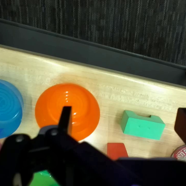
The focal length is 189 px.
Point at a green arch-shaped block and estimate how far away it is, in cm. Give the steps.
Location: (144, 127)
Endpoints: (121, 121), (163, 129)
Size in the image = sqrt((163 - 121)**2 + (129 - 121)**2) = 43 px
Real size ~ 8.3 cm
Depth = focal length * real size / size in the image = 189 * 8.3 / 43 = 36.5 cm
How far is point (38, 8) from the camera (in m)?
1.321
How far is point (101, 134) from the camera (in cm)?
41.3
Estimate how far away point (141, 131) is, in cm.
36.9
